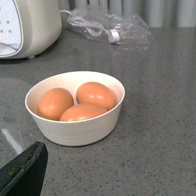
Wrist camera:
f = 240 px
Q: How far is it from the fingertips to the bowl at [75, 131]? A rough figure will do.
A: 6 inches
